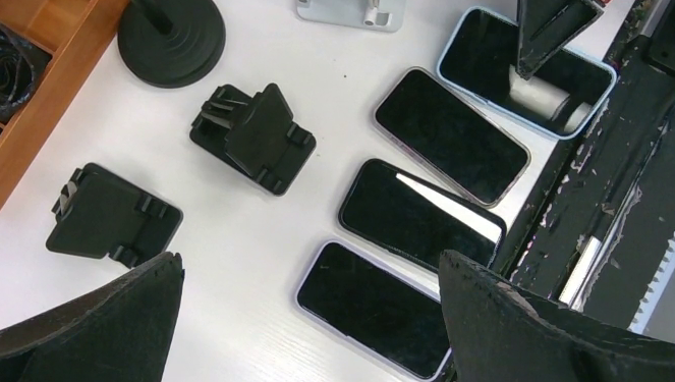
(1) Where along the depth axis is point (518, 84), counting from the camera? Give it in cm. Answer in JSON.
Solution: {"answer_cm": 44.5}
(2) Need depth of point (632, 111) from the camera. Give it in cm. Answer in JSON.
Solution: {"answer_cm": 45.0}
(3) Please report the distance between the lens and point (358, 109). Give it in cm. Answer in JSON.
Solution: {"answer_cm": 44.8}
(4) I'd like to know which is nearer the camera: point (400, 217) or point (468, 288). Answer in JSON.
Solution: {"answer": "point (468, 288)"}
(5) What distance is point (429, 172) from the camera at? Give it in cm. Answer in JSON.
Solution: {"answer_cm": 43.9}
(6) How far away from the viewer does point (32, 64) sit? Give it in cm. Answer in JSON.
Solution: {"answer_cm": 39.3}
